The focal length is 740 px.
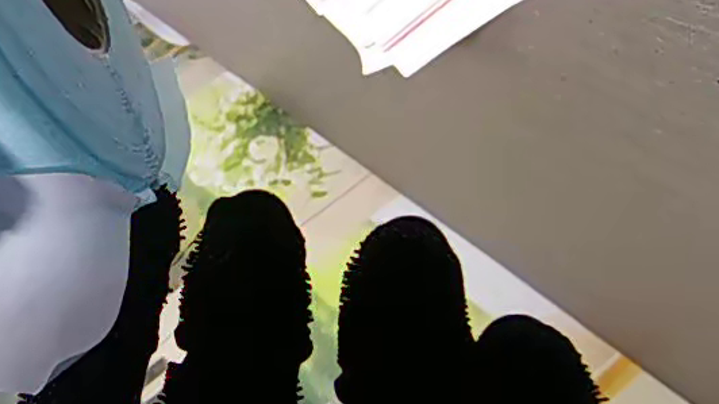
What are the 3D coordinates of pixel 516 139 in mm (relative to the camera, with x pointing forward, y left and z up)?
(408, -74, 31)

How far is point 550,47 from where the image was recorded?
0.31 meters

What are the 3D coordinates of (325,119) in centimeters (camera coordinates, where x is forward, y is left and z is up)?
(66.2, 3.2, 7.2)

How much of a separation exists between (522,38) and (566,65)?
2.2 centimetres

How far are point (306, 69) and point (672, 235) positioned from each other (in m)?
0.32

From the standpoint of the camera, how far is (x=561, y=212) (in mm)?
434

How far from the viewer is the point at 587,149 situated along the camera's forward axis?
1.170 feet

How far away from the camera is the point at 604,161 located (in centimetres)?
35.3

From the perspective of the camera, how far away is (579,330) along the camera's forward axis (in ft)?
1.80

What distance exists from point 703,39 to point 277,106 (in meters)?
0.53

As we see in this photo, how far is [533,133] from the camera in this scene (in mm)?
385

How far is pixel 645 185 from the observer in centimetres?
34.3

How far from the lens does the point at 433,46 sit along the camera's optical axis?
34.3cm

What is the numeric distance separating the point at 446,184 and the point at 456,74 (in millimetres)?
163

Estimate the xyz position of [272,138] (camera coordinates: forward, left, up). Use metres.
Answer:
(0.731, 0.086, 0.062)

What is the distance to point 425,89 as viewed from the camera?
1.462ft
